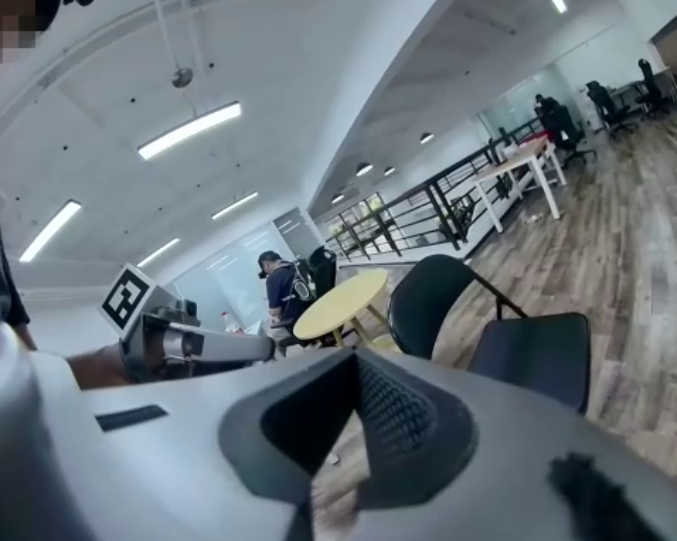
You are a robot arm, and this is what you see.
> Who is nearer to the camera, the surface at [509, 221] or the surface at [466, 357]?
The surface at [466, 357]
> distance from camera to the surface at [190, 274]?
5.20 metres
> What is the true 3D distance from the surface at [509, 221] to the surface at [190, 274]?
6.90 metres
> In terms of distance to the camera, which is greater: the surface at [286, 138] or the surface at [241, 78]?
The surface at [286, 138]
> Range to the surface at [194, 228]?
5.22 metres
